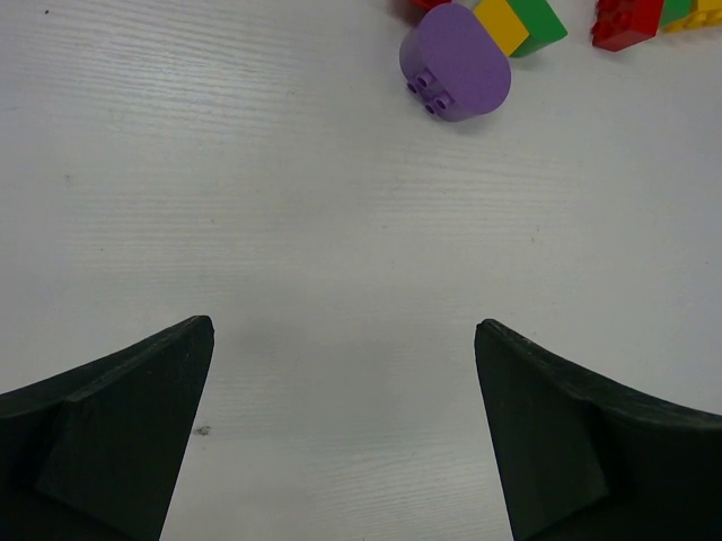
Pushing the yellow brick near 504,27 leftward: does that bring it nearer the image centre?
yes
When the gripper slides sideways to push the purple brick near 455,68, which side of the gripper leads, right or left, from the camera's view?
right
